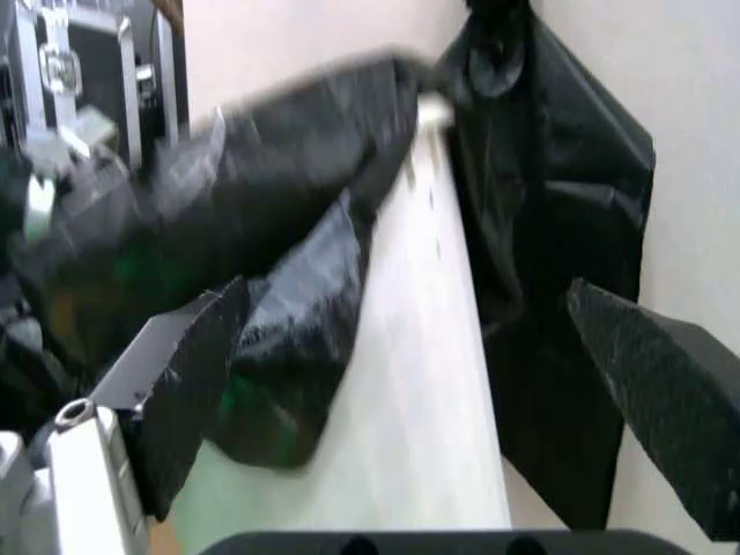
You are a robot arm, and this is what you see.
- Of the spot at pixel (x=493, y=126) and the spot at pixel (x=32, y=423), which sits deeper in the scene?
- the spot at pixel (x=32, y=423)
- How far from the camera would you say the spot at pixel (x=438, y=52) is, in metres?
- roughly 0.419 m
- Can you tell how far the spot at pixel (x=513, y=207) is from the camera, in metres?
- roughly 0.382 m
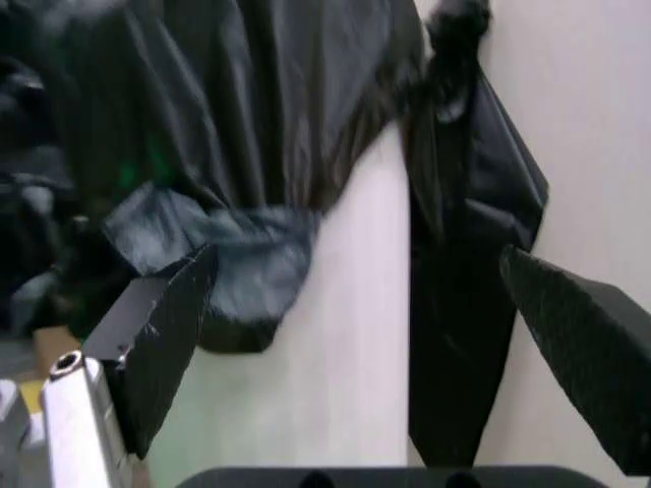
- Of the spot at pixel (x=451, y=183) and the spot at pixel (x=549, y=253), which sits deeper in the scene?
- the spot at pixel (x=451, y=183)
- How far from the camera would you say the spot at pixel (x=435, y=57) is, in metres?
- roughly 0.393 m
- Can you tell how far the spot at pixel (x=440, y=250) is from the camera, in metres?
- roughly 0.395 m
